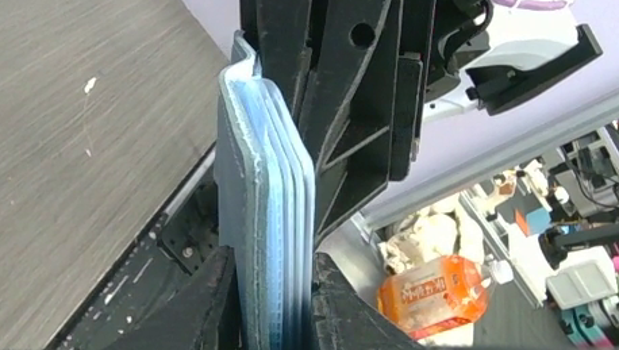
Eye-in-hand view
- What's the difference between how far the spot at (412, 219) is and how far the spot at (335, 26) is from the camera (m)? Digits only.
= 0.812
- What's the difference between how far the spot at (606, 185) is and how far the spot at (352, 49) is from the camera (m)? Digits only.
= 0.833
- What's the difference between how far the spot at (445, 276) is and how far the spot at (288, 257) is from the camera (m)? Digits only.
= 0.756
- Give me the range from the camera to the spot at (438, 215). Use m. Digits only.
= 1.021
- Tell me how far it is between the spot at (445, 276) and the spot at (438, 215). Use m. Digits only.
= 0.181
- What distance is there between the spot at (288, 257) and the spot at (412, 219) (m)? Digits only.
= 0.919
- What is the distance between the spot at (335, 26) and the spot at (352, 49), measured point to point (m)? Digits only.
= 0.009
